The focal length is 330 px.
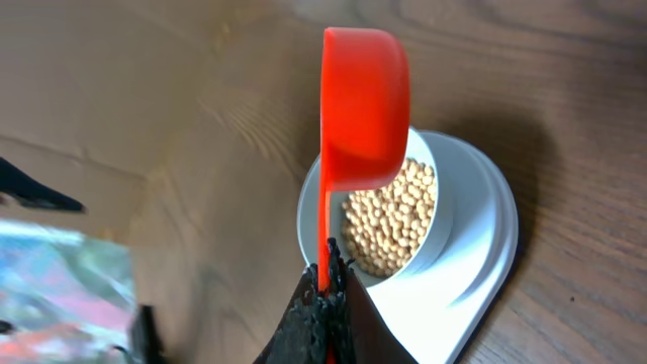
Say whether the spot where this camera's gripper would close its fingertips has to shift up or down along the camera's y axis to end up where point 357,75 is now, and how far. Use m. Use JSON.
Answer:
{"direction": "up", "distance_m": 0.068}

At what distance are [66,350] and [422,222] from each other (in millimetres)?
1194

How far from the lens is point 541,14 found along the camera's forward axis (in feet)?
0.854

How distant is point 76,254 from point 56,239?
6.7 centimetres

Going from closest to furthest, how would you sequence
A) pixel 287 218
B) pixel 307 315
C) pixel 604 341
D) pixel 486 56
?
1. pixel 307 315
2. pixel 604 341
3. pixel 486 56
4. pixel 287 218

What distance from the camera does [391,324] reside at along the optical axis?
9.57 inches

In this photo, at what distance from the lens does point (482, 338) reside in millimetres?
218

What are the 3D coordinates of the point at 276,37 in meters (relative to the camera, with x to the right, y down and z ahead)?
(-0.083, -0.269, 0.620)

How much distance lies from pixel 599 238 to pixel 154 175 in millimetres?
952

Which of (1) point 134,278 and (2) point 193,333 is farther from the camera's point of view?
(1) point 134,278

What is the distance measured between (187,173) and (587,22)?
0.704m

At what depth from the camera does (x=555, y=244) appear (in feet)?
0.675

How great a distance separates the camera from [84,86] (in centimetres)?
76.3

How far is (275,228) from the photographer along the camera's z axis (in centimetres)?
42.9

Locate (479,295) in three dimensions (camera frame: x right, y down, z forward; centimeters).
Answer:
(10.1, 7.3, 20.7)

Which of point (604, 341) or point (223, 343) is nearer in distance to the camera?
point (604, 341)

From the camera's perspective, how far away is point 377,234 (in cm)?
24.5

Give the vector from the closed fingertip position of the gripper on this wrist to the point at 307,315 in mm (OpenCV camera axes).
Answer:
(-3, -5, -22)

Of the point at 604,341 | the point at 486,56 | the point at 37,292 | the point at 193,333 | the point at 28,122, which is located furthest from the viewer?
the point at 37,292

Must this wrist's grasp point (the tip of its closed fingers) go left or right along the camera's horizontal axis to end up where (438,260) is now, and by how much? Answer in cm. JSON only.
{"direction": "right", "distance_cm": 7.8}

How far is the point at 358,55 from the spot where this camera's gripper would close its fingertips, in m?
0.077

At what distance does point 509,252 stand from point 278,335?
189 mm

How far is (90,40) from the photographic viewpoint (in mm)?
741

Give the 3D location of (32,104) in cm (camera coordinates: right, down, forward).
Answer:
(-64.2, -16.9, 72.6)

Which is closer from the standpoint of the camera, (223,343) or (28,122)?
(223,343)

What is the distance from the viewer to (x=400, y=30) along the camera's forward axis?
375 mm

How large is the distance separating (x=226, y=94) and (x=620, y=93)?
65.2cm
